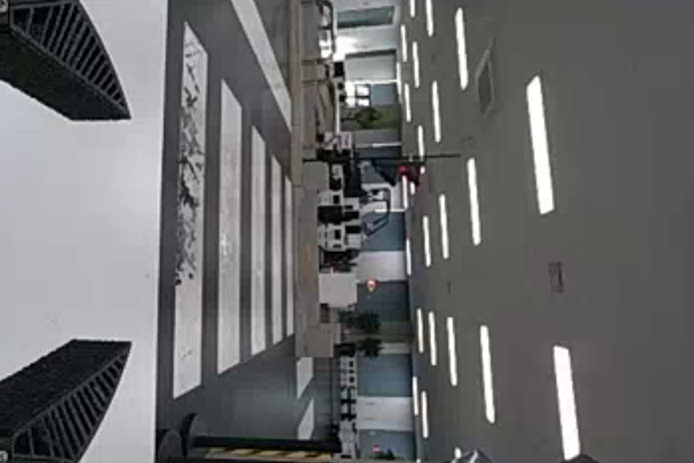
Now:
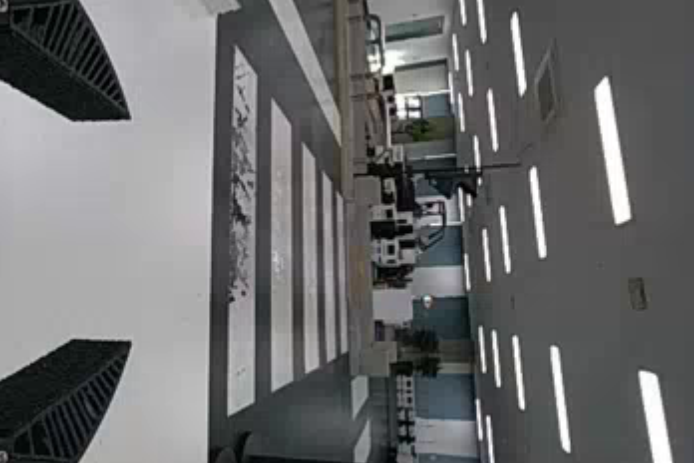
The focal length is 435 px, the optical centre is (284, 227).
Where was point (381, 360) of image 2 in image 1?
[326, 341]
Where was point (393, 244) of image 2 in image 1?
[340, 229]
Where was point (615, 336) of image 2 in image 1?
[536, 316]
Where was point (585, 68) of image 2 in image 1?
[520, 66]
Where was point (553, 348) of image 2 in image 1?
[482, 328]
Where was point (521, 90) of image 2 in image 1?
[463, 84]
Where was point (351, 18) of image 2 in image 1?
[304, 2]
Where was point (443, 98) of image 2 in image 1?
[391, 88]
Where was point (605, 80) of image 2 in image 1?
[536, 79]
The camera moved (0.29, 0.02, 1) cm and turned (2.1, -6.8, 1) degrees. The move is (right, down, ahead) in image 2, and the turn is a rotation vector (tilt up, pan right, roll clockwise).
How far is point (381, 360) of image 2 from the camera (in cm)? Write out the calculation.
In image 1: (326, 341)
Lens distortion: small
Without the rotation = (326, 341) rotated by (-2.1, 6.8, -1) degrees = (382, 359)
Disparity in x = 382 - 381 = 1 px, too small to triangulate
Depth ~ 641.2 cm
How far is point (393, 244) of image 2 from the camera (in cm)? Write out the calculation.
In image 1: (340, 229)
Lens distortion: small
Without the rotation = (340, 229) rotated by (-2.1, 6.8, -1) degrees = (394, 244)
Disparity in x = 394 - 393 = 1 px, too small to triangulate
Depth ~ 905.8 cm
